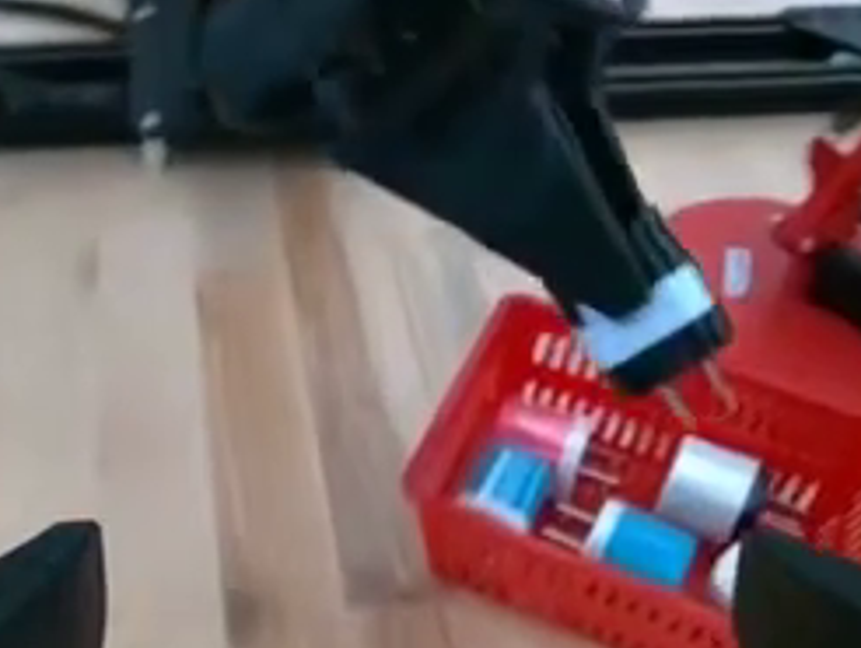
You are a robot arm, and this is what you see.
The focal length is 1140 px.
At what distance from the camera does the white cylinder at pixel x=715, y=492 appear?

410 mm

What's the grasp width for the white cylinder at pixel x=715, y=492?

34 mm

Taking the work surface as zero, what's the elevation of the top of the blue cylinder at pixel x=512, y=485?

30 mm

